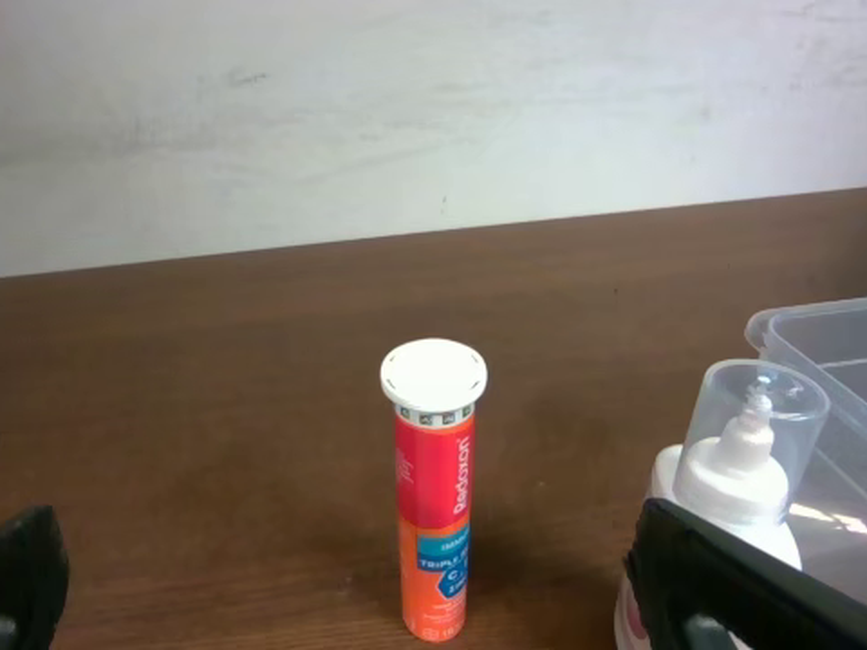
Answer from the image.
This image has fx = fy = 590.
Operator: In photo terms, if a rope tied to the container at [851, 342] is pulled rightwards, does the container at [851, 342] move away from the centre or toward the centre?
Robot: away from the centre
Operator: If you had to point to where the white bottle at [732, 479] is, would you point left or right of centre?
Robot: right
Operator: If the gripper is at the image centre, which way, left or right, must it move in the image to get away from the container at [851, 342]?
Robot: left
